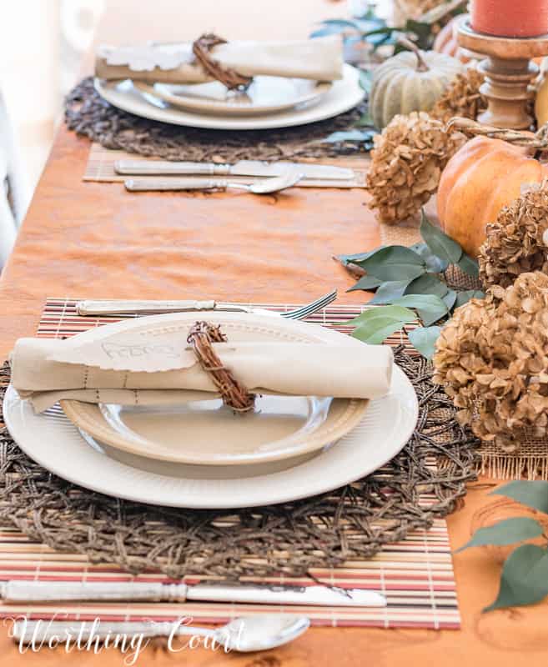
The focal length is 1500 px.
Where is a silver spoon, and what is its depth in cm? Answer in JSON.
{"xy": [222, 636], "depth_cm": 89.6}
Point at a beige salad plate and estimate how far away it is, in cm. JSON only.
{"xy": [218, 421], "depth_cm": 103.6}
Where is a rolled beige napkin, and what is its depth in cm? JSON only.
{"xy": [187, 374], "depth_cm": 102.5}
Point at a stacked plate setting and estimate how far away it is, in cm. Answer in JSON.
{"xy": [220, 434], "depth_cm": 102.3}
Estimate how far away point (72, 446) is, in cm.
100.8
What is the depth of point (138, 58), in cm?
170.3
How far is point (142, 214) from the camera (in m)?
1.488
